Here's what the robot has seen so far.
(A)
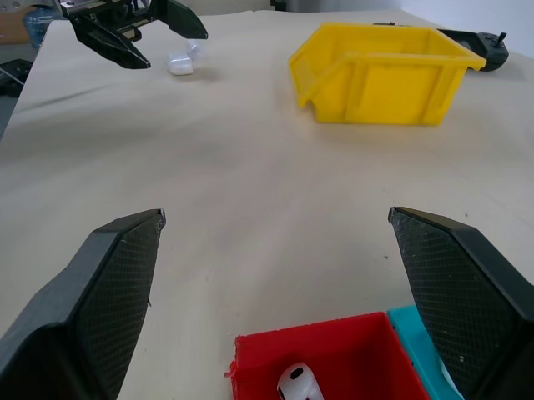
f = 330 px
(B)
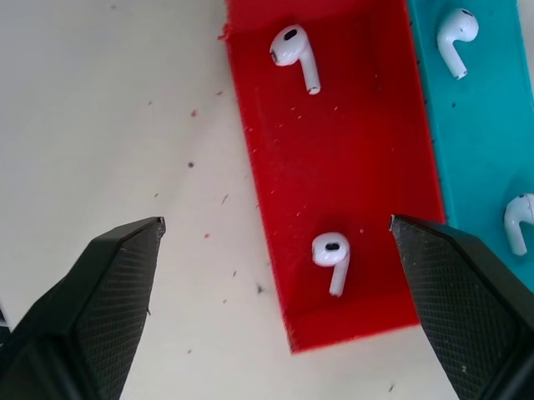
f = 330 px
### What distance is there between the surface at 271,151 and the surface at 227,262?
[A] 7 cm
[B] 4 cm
A

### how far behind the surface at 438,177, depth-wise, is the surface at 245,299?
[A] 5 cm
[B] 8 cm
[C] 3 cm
C

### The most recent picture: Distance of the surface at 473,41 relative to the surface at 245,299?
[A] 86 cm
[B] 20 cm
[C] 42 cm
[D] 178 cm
B

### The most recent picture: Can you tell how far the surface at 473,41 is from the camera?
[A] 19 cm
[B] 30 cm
A

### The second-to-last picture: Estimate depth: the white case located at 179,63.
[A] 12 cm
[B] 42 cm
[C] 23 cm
B

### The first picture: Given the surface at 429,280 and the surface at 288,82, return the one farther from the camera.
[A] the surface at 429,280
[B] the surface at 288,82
B

